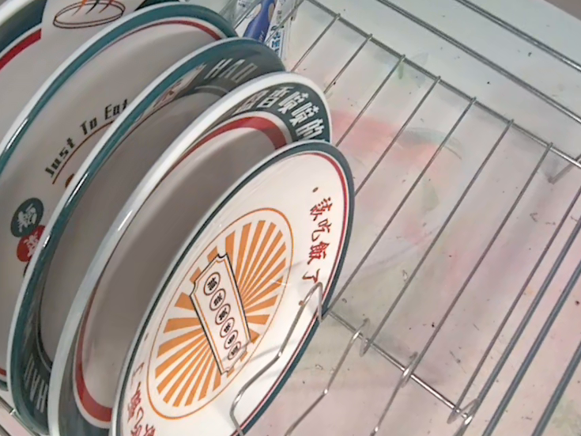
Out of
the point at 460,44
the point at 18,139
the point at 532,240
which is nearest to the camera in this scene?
the point at 18,139

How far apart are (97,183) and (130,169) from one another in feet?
0.044

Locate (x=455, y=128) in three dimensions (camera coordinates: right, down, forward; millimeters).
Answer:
(122, -62, 451)

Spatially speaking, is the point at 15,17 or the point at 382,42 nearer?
the point at 15,17

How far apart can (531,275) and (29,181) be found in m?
0.353

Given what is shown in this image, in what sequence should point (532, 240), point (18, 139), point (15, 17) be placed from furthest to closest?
1. point (532, 240)
2. point (15, 17)
3. point (18, 139)

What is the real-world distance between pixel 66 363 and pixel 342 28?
0.374 metres

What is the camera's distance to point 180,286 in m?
0.218

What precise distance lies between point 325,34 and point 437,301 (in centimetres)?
22.4

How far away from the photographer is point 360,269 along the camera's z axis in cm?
39.5

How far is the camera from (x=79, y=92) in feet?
0.631

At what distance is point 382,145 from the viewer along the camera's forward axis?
1.429 ft

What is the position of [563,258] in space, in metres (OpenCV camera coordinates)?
(0.188, 0.029, 0.423)

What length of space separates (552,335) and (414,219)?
11.4 cm

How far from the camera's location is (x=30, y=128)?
0.181 meters

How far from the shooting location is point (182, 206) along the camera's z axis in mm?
214

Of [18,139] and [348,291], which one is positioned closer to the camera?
[18,139]

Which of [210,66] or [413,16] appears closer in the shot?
[210,66]

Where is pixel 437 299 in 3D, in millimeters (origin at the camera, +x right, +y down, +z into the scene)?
(98, 55, 395)

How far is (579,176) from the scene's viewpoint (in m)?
0.451

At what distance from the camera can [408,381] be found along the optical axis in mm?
371

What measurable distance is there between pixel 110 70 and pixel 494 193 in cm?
32.1

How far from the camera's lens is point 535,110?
0.468 metres
